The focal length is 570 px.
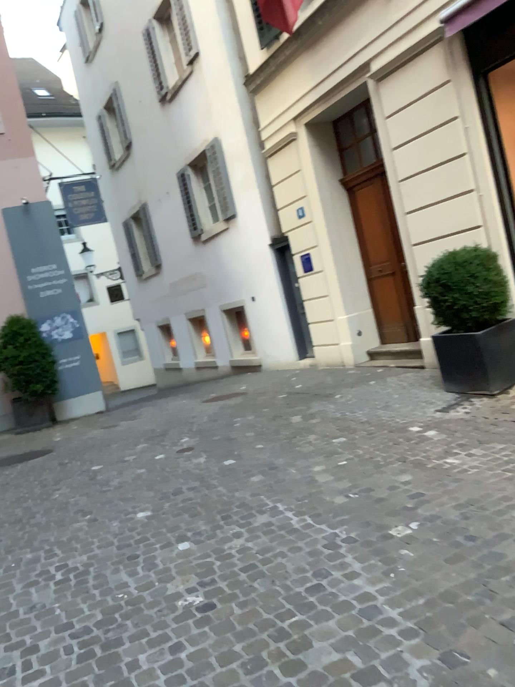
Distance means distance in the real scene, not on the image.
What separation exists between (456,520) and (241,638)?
134 centimetres

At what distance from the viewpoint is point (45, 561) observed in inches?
132

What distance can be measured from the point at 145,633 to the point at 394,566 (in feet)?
3.72

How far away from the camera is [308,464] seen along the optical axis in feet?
14.4

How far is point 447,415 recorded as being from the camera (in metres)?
4.97

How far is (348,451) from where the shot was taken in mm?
4539

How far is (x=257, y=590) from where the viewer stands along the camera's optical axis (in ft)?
8.50

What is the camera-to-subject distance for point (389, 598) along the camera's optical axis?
93.0 inches

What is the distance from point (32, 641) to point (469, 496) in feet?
7.73

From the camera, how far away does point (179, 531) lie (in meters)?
3.43

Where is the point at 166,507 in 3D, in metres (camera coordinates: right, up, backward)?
(-0.61, -1.16, -3.91)

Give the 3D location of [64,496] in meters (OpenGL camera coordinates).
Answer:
(-1.56, -1.30, -4.66)

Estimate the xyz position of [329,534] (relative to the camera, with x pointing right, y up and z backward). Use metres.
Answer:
(0.39, -1.05, -3.06)

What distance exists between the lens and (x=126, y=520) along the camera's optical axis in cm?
379

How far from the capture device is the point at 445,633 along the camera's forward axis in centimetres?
209
